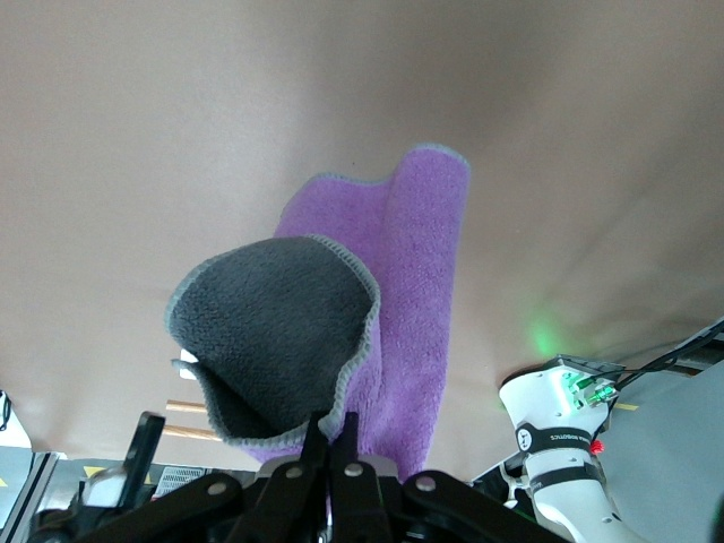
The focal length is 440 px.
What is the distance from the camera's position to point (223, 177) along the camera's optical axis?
0.500m

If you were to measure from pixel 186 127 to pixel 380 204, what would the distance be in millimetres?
309

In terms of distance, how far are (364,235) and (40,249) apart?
1.806 feet

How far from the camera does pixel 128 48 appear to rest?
39.4cm

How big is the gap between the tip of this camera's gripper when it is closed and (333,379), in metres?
0.039

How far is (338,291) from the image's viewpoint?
20.9 centimetres

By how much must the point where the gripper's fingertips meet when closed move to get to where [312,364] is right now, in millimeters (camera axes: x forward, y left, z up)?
(40, 13, 17)

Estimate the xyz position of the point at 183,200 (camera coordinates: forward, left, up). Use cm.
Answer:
(52.3, 21.7, 8.7)

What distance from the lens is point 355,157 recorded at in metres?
0.485

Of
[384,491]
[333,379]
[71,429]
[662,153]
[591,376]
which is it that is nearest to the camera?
[384,491]

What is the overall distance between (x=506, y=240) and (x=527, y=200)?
6.7cm

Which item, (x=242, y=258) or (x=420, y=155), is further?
(x=420, y=155)

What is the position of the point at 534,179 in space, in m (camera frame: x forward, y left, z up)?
(0.512, -0.199, 0.110)

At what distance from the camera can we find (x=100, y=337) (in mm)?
731

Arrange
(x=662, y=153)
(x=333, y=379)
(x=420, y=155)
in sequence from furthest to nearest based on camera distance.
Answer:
(x=662, y=153)
(x=420, y=155)
(x=333, y=379)

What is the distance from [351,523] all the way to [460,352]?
2.377ft

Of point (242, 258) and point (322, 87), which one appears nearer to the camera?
point (242, 258)

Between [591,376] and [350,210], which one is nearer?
[350,210]

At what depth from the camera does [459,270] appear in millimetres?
625

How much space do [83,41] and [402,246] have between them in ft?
1.235

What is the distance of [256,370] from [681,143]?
0.522m

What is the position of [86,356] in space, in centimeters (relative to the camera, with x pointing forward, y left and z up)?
(77.6, 49.7, -14.9)

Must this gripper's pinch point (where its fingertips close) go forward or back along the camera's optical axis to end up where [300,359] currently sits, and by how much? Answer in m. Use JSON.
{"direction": "forward", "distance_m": 0.042}

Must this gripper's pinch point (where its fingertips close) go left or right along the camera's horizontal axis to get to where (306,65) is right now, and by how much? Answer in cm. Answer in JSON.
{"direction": "left", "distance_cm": 4.4}

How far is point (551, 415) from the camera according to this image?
763mm

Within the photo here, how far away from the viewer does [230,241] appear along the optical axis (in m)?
0.574

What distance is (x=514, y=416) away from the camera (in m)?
0.819
